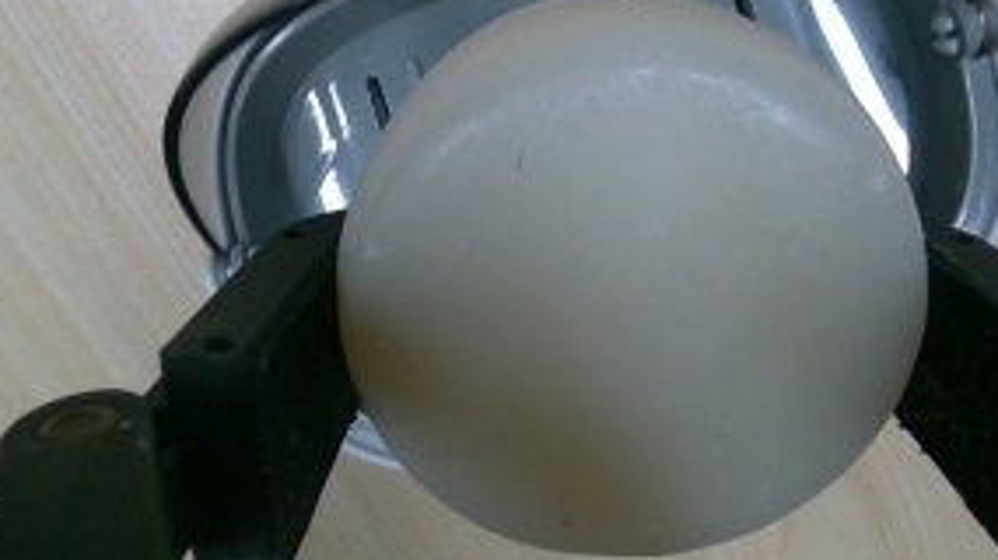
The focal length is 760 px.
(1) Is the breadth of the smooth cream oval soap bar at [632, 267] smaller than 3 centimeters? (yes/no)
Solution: no
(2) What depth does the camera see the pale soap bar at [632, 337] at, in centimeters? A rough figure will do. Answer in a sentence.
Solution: From the lens, the pale soap bar at [632, 337] is about 7 centimeters away.
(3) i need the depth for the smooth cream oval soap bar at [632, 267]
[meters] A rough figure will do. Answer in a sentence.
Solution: The camera is separated from the smooth cream oval soap bar at [632, 267] by 0.07 meters.
